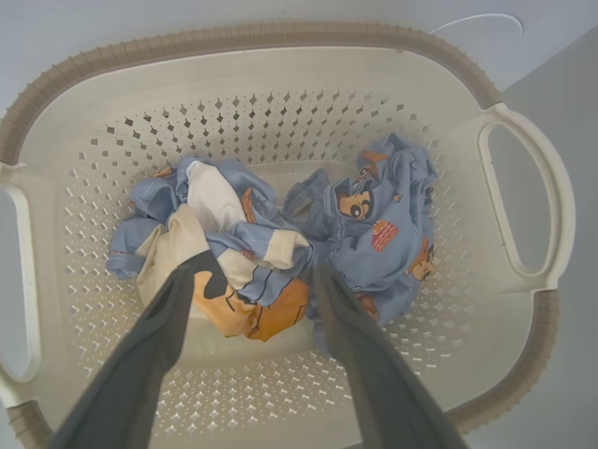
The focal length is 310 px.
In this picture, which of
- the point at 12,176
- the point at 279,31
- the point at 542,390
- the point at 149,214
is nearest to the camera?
the point at 12,176

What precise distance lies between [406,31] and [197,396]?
0.864 ft

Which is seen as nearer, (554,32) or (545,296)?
(545,296)

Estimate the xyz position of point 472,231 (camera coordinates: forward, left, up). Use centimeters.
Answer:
(21.8, -11.5, -0.4)

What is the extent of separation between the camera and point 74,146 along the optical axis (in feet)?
0.53

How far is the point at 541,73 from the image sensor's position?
1.201 feet

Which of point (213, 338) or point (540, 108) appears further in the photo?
point (540, 108)

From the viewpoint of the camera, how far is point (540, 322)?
0.581 ft

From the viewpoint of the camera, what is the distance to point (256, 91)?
19.6cm

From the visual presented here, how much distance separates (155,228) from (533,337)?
9.40 inches

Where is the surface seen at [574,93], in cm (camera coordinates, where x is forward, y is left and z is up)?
(37.2, -31.7, 15.1)

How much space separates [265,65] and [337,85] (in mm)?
54

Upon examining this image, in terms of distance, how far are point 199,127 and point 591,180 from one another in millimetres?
417

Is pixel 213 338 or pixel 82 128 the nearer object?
pixel 82 128

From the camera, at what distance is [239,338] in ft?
0.82

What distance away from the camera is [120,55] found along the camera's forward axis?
0.14m

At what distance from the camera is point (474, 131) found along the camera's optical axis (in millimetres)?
199

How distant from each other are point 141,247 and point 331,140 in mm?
176

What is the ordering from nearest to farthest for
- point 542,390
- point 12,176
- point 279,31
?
point 12,176
point 279,31
point 542,390

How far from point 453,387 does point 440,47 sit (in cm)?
19.4

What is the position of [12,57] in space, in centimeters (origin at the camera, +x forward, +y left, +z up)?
(14.7, 16.1, 9.5)

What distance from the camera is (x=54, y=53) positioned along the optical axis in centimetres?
15.3

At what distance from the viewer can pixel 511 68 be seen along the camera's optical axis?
0.945ft
